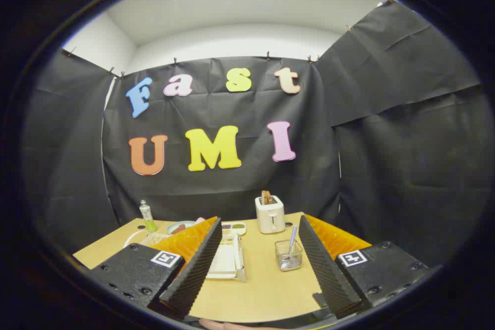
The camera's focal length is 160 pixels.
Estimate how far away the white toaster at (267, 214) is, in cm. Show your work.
Physical size ≈ 12.2 cm
Edges: (256, 216), (284, 213)
Apparent size = √((284 − 256)² + (216 − 213)²) = 28 px
Depth = focal length × physical size ÷ apparent size = 160 × 12.2 ÷ 28 = 69.7 cm
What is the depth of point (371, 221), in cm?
70.6
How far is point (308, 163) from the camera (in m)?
1.071
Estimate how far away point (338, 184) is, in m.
1.053
